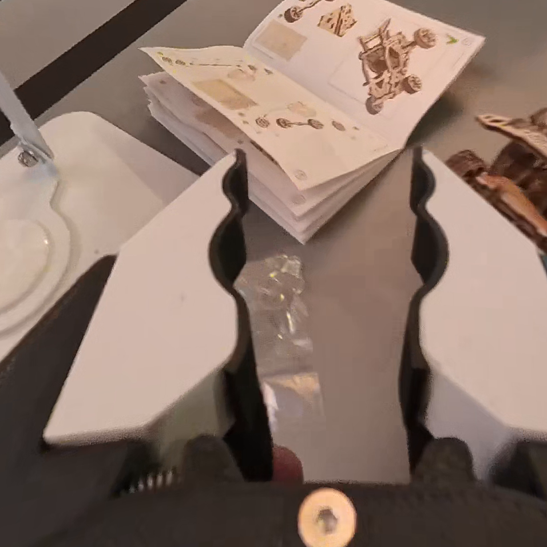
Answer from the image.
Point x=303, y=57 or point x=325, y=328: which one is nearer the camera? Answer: Point x=325, y=328.
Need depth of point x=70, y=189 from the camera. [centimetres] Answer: It's 31.9 centimeters away.
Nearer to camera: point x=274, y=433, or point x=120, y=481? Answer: I'd say point x=120, y=481.
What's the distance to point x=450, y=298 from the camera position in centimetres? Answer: It's roughly 8.0 centimeters from the lens.
